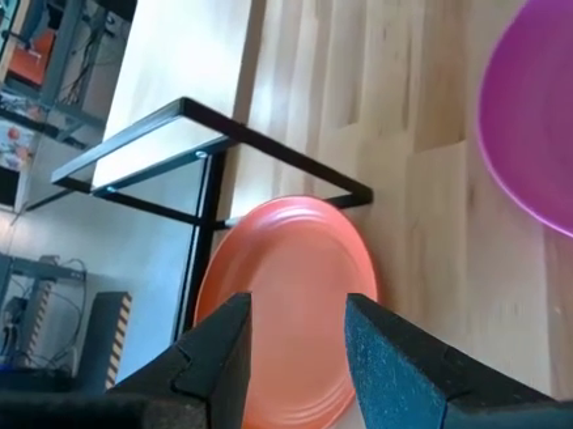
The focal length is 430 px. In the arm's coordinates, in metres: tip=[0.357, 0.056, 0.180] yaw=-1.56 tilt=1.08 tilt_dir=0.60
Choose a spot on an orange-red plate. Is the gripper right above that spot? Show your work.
Orange-red plate: at (292, 255)
Going straight down, the gripper lands at: (536, 383)
Offset right in the image ≈ -0.159 m
Offset up in the image ≈ 0.125 m
Image right, in the arm's axes = (cos(yaw), sin(yaw)) = (cos(-1.56), sin(-1.56)) = (0.011, -1.000)
Image up, in the arm's axes = (-sin(yaw), cos(yaw)) = (1.000, 0.011)
Move = offset right × image right + offset up × image up = -0.159 × (0.011, -1.000) + 0.125 × (1.000, 0.011) = (0.123, 0.160) m
Target = tip + move = (0.357, 0.056) + (0.123, 0.160) = (0.480, 0.216) m
Length of the move = √(0.123² + 0.160²) = 0.202 m
Lined up (within 0.02 m)? 0.202 ≥ 0.02, so no
